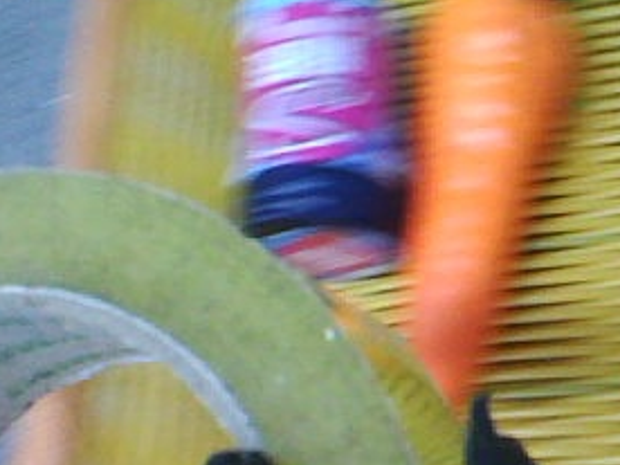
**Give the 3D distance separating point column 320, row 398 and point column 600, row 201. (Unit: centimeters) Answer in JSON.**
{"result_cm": 22.6}

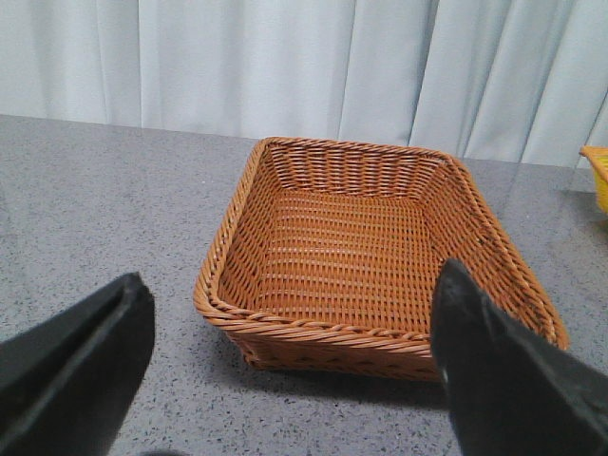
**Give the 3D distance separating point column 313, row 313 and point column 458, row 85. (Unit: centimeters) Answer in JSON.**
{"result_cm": 47.9}

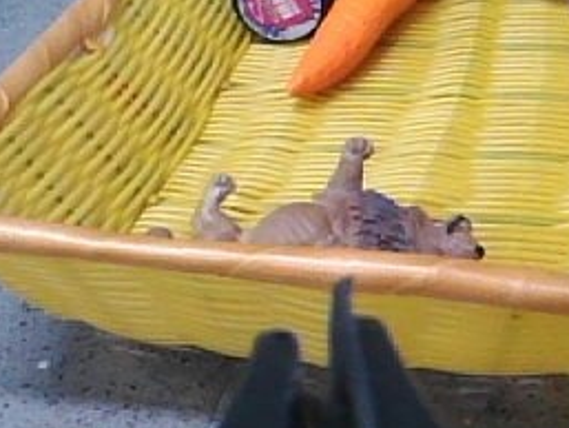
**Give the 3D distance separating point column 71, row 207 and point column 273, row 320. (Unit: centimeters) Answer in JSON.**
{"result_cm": 10.6}

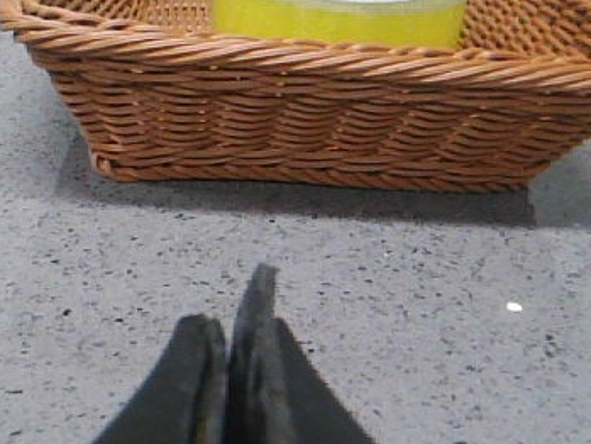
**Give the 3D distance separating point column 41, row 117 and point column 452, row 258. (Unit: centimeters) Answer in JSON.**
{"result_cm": 18.7}

